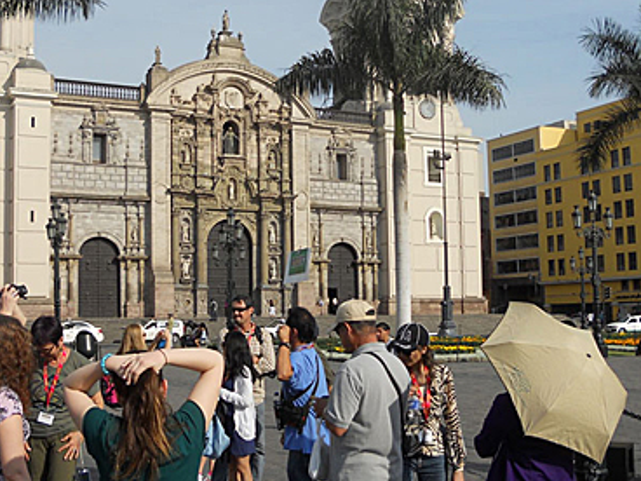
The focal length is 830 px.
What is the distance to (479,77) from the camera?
22.4 metres

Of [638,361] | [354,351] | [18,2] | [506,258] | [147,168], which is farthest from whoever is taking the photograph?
[506,258]

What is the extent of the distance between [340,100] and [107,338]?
17253 mm

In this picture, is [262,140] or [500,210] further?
[500,210]

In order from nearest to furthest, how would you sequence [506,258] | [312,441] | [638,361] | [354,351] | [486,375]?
1. [354,351]
2. [312,441]
3. [486,375]
4. [638,361]
5. [506,258]

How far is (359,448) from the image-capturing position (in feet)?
14.6

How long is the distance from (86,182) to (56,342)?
117 feet

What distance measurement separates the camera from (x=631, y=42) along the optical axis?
2785 centimetres

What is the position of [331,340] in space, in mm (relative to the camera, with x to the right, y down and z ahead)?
(347, 3236, 27076)

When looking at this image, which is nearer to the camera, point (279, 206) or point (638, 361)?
point (638, 361)

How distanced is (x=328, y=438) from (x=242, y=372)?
7.82 feet

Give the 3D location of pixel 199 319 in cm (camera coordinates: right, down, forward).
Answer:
(-566, 370, 3863)

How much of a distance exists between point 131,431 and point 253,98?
4201 cm

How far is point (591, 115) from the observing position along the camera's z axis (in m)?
65.3

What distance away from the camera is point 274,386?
752 inches

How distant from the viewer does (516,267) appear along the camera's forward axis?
71935mm

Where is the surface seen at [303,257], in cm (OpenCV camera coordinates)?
(-61, 59, 2988)

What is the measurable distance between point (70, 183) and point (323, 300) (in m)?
14.2

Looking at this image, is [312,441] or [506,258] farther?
[506,258]

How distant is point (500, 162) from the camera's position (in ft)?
241

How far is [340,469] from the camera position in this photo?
14.7 feet

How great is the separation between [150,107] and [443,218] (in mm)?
17674

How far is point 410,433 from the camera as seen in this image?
4.65 m
